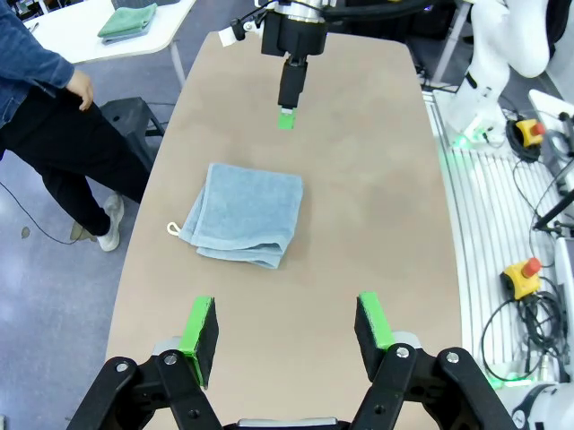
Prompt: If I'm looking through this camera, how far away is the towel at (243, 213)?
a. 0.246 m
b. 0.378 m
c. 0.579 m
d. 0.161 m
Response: c

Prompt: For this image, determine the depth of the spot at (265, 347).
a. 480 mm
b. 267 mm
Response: a

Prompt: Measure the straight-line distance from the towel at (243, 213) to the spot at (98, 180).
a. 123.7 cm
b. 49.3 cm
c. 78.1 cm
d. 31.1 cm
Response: c

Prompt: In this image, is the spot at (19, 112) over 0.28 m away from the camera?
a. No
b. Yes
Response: b

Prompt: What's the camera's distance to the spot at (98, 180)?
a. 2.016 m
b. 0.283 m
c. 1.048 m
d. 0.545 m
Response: c

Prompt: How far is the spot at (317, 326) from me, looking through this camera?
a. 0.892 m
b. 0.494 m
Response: b

